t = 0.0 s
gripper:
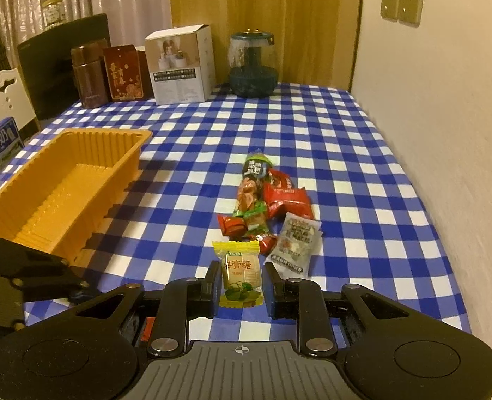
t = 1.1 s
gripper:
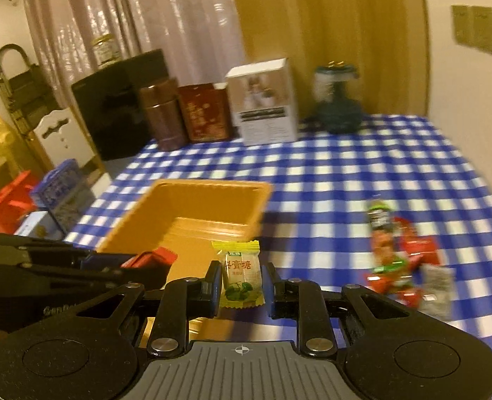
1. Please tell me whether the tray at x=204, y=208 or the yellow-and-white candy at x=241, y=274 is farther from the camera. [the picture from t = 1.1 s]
the tray
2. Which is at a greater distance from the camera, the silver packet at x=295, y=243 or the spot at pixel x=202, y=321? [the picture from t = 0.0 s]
the silver packet at x=295, y=243
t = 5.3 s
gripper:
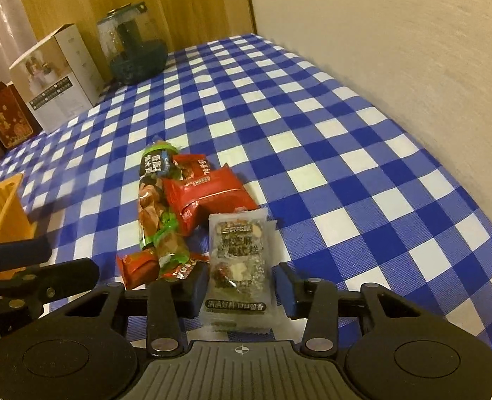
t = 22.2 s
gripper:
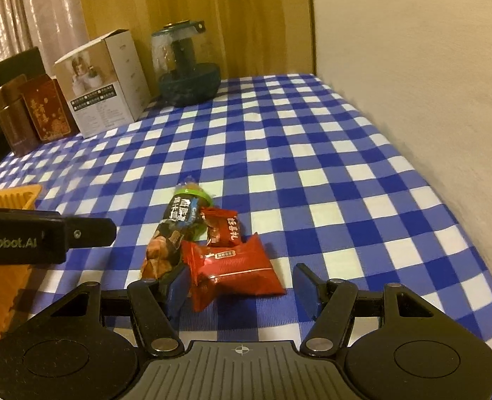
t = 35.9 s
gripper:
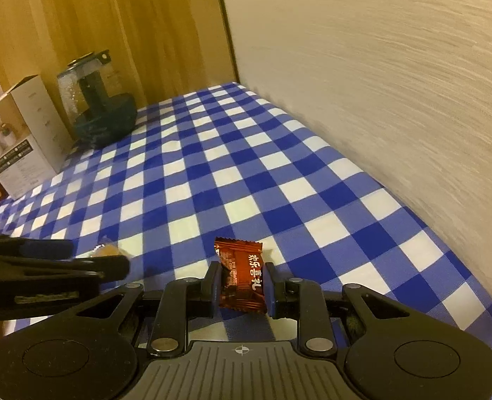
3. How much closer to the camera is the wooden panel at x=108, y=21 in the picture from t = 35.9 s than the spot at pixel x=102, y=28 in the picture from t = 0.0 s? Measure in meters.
0.435 m
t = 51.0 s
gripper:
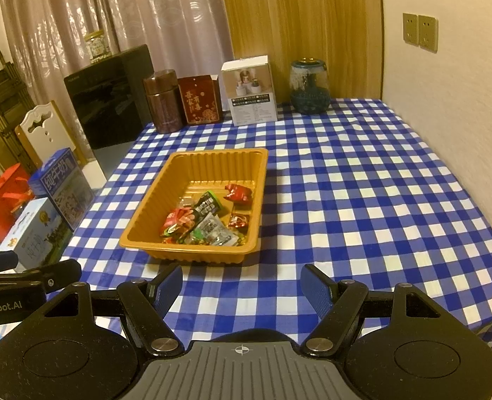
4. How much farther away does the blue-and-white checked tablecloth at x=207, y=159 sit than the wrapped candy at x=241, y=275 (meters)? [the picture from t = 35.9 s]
approx. 0.174 m
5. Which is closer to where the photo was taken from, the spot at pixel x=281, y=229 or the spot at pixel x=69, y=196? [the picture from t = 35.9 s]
the spot at pixel x=281, y=229
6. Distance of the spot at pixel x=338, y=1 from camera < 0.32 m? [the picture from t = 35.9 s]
yes
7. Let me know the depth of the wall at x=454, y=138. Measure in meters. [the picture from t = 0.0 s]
approx. 0.260 m
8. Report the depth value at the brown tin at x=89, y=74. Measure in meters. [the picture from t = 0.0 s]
approx. 0.572 m
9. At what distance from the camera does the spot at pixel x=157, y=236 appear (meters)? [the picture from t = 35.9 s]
approx. 0.228 m
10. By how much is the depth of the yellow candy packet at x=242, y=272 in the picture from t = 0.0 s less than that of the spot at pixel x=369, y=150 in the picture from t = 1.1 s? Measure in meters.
0.379 m
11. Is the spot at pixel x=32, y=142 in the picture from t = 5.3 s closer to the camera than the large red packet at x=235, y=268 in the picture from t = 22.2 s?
no
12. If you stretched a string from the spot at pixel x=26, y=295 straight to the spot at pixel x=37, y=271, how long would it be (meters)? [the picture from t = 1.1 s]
approx. 0.034 m
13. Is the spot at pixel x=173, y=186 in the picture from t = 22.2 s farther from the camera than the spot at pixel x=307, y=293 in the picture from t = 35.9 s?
yes
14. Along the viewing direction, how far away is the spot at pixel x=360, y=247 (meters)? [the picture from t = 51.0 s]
approx. 0.378 m
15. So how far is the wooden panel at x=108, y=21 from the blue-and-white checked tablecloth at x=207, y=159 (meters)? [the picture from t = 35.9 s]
approx. 0.372 m
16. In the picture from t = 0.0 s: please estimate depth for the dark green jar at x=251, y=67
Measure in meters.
approx. 0.562 m
